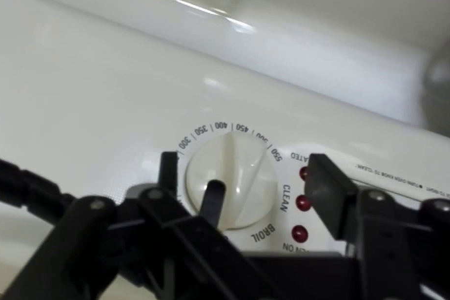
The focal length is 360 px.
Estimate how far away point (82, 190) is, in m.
0.184
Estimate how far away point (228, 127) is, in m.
0.213
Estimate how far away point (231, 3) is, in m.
0.338
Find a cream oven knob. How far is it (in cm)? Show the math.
Pixel: (257, 181)
Edge pixels: (215, 136), (244, 228)
Apparent size = √((244 - 215)² + (228 - 136)²) = 96 px
Actual size ≈ 5.2 cm
Distance from the camera = focal length × actual size / apparent size = 360 × 5.2 / 96 = 19.5 cm
